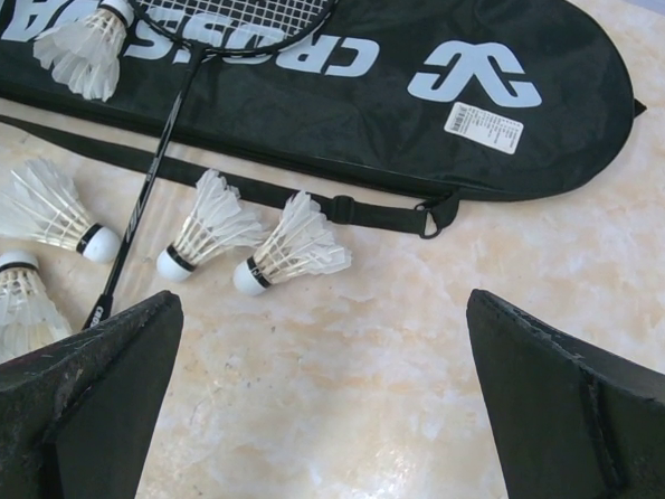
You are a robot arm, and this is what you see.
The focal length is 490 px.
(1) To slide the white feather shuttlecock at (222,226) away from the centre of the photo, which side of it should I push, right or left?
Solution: Right
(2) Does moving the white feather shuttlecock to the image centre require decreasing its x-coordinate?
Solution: No
